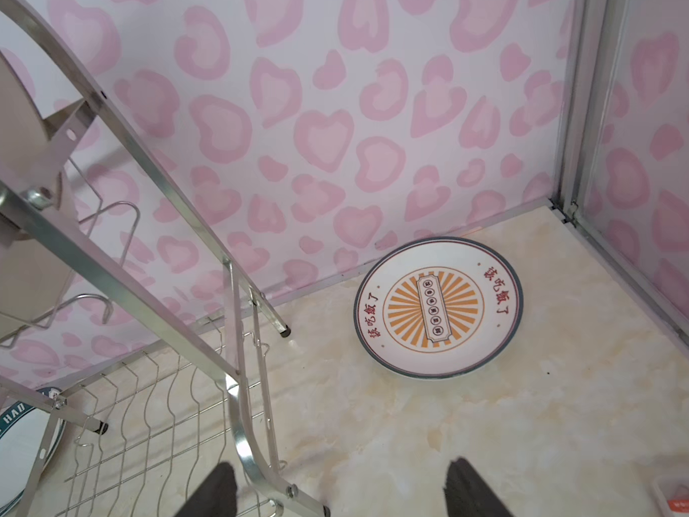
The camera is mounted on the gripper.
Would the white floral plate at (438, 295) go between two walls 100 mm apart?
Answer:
Nope
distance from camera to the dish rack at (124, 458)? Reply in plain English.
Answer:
The depth of the dish rack at (124, 458) is 461 mm.
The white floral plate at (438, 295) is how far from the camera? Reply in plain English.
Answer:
The white floral plate at (438, 295) is at a depth of 434 mm.
